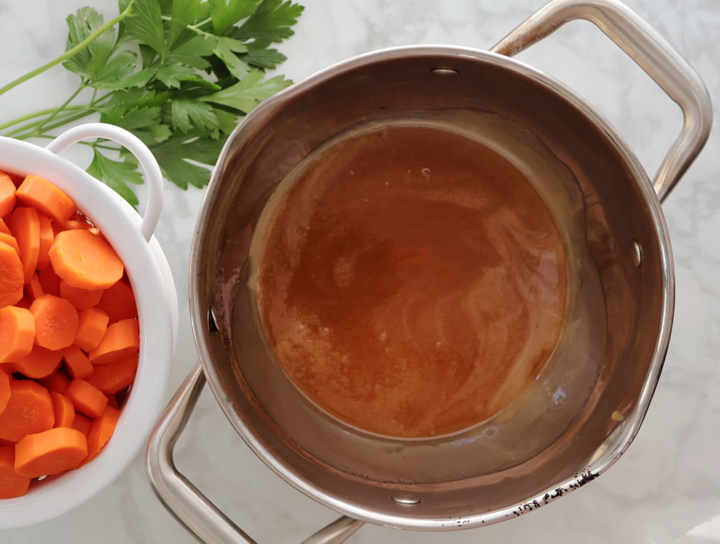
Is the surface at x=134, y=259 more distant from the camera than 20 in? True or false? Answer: false
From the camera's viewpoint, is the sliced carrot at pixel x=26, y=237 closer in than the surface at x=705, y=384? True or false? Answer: true
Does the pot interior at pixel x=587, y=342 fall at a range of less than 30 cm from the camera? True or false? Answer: false
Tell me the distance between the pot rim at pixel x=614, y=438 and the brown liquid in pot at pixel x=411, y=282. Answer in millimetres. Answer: 117 mm
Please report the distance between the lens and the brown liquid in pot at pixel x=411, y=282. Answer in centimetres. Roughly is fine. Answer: 41 cm
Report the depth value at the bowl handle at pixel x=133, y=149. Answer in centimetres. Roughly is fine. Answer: 33 cm
